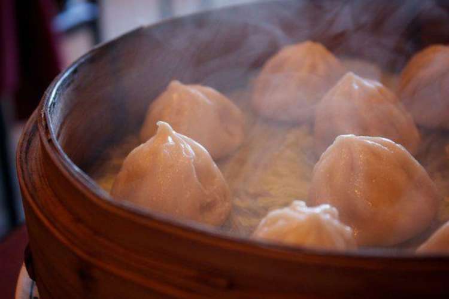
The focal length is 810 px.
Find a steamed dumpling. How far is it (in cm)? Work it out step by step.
Location: (375, 189)
Edge pixels: (321, 156), (430, 222)
Apparent size = √((430 - 321)² + (222 - 156)²) = 127 px
Real size ≈ 4.9 cm
Depth = focal length × real size / apparent size = 810 × 4.9 / 127 = 31.3 cm
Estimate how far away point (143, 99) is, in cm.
40.0
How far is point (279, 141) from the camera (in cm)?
38.6
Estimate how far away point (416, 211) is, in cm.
30.6
